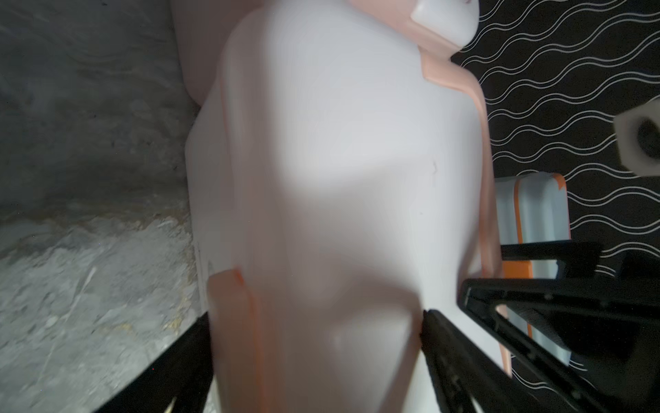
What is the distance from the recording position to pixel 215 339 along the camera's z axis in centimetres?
7.6

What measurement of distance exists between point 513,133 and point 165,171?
59.1 cm

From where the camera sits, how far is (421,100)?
100 mm

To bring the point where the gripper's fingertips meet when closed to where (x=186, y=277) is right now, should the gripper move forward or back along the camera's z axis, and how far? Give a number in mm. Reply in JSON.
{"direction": "forward", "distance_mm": 74}

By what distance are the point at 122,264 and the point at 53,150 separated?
7.2cm

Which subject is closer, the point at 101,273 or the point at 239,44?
the point at 239,44

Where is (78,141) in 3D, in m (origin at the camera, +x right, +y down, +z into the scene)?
(-0.148, -0.031, 0.138)

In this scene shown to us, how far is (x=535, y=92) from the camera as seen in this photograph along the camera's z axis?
436 millimetres

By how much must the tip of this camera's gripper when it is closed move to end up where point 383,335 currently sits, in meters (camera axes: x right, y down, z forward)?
(0.022, -0.001, -0.007)

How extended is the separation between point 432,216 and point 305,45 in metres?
0.08

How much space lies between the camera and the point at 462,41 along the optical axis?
0.429 ft

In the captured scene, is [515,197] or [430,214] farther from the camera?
[515,197]

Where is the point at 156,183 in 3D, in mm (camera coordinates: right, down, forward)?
(-117, -9, 161)

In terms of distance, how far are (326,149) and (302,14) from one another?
3.7cm

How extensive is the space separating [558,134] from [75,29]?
63.8 centimetres

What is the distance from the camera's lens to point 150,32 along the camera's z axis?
6.36 inches

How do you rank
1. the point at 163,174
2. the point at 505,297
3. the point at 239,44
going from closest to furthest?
1. the point at 239,44
2. the point at 505,297
3. the point at 163,174

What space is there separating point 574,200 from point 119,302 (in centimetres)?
63.3

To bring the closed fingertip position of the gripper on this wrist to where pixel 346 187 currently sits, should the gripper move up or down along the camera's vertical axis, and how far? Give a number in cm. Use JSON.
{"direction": "up", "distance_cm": 5.3}

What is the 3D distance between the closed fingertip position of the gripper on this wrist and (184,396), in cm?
5.1

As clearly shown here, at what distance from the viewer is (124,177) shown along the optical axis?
15.0cm

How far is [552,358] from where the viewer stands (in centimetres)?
12.2

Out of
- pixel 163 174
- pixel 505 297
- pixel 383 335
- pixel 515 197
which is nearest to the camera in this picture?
pixel 383 335

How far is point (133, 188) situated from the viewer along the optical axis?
153 millimetres

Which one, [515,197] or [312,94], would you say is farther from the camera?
[515,197]

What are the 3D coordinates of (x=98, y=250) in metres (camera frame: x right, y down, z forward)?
(-0.139, 0.031, 0.141)

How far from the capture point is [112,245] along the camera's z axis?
145 millimetres
